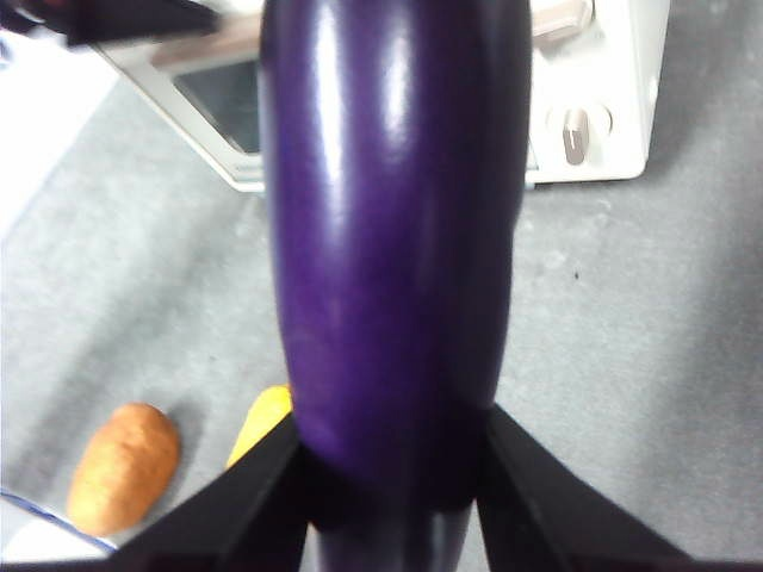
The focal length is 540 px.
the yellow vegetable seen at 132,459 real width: 61 mm
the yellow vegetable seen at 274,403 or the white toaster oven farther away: the yellow vegetable
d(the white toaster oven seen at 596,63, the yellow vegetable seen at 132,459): 390 mm
